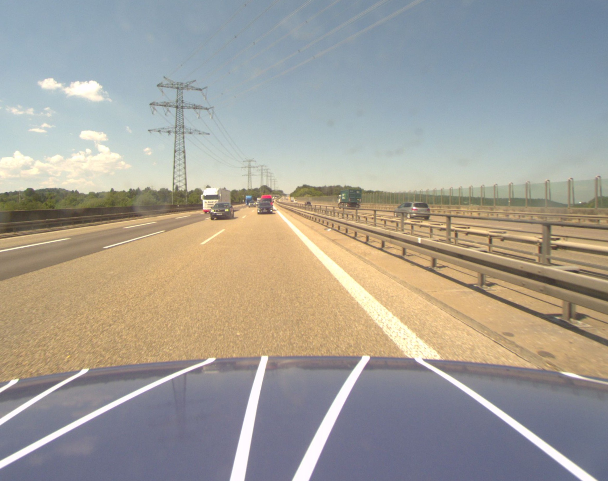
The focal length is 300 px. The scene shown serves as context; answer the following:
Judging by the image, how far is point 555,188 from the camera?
29.1 m

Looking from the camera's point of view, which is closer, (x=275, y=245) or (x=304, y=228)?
(x=275, y=245)

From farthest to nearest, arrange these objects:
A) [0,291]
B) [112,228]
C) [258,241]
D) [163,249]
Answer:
1. [112,228]
2. [258,241]
3. [163,249]
4. [0,291]

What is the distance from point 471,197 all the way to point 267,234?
3318 cm

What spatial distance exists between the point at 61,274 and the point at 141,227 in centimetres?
1414

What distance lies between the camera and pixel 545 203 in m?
29.6

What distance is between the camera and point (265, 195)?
48009 millimetres

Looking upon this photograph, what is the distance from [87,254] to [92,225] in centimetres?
1585

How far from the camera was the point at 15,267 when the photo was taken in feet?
25.7

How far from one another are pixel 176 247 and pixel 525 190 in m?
33.5

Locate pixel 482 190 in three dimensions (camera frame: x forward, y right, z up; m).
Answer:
(37.34, 20.16, 6.04)

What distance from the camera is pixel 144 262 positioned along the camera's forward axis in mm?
8434

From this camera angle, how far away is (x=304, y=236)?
14.0 metres

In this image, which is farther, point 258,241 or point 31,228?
point 31,228

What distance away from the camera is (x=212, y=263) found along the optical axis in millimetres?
8203

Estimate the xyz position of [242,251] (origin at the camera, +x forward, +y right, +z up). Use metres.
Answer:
(10.12, -2.16, -0.36)

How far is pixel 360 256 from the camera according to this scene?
8784 millimetres

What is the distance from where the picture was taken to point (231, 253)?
32.1 ft

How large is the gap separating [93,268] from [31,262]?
2.81 meters

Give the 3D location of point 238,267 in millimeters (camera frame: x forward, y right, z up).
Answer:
(7785, -1764, -684)

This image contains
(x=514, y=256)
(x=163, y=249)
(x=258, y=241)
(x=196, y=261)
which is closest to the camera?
(x=196, y=261)

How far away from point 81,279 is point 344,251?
23.8 feet

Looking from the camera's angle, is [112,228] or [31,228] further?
[112,228]
